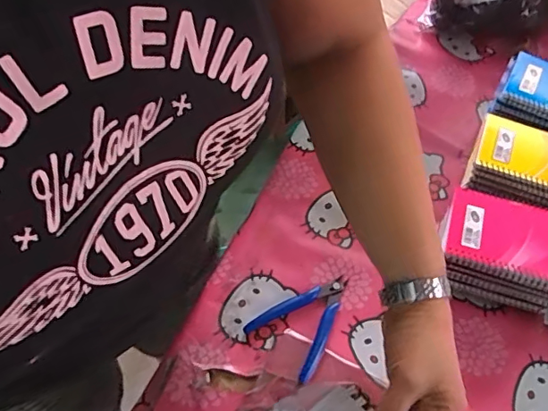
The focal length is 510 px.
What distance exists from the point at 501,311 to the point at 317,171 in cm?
27.6

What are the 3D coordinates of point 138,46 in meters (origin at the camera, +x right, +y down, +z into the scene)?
(-0.055, -0.066, 0.225)

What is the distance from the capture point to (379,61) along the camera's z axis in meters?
0.363

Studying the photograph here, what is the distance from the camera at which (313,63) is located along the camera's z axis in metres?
0.373

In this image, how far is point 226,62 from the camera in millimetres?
252

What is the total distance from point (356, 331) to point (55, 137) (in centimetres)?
39.8

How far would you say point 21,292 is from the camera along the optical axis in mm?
224

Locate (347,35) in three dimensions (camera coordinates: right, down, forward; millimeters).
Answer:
(54, -120, 360)

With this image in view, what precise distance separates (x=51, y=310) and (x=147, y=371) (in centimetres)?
61.5

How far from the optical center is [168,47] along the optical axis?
231 millimetres

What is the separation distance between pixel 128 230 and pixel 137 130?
0.049 m

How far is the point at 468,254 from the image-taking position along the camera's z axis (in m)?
0.492

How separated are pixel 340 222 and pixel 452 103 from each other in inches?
10.34

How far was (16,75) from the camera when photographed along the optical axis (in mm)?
203

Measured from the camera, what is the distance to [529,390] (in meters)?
0.492

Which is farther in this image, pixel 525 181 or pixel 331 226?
pixel 331 226

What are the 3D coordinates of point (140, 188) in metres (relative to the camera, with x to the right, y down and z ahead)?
(-0.060, -0.008, 0.250)

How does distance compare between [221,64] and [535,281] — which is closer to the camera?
[221,64]

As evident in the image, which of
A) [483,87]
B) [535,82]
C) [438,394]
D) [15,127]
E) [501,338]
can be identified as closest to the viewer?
[15,127]

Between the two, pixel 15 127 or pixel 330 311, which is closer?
pixel 15 127

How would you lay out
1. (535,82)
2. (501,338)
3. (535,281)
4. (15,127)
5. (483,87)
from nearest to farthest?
(15,127) < (535,281) < (501,338) < (535,82) < (483,87)

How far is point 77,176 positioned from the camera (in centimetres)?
22.8

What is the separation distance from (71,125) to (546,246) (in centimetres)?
45.1
